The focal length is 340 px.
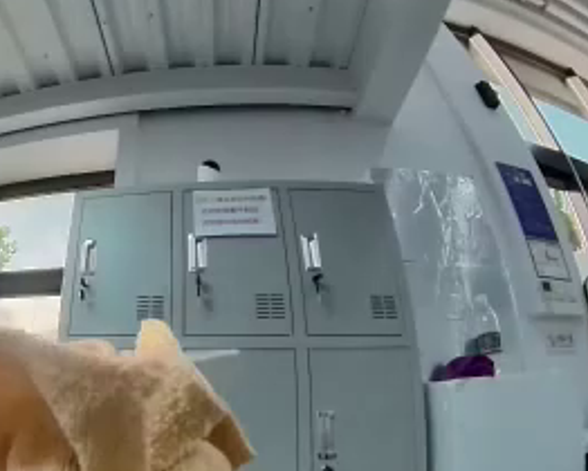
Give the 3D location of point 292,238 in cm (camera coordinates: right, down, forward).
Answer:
(-0.2, 0.8, 93.3)

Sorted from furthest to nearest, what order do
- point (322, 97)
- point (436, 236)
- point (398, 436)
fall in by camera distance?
point (322, 97) > point (436, 236) > point (398, 436)

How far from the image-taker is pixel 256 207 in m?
0.955

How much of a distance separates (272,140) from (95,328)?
51.74 inches

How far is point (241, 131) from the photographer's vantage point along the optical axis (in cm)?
173.4

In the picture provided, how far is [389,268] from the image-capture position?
0.966 meters

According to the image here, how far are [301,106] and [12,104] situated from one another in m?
1.518

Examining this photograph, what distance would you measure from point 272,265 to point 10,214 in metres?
1.617

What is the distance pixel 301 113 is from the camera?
1.893 m

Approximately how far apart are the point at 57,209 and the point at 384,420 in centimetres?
177.7

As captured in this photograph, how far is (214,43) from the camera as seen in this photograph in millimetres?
1699

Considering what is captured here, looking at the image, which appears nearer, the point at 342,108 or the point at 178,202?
the point at 178,202

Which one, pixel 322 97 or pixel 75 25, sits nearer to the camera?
pixel 75 25

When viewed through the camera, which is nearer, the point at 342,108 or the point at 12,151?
the point at 12,151

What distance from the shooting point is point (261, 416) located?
68.7 centimetres

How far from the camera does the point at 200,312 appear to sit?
2.516 feet

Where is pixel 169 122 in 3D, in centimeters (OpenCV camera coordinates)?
(-58.0, -59.6, 167.1)

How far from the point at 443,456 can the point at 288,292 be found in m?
0.537

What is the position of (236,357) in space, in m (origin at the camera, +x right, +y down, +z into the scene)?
(-0.117, 0.272, 0.736)

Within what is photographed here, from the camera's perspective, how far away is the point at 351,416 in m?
0.743

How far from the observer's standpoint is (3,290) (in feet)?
3.844

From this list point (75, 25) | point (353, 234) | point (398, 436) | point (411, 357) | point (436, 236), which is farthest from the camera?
point (75, 25)

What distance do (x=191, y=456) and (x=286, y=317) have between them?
762 mm
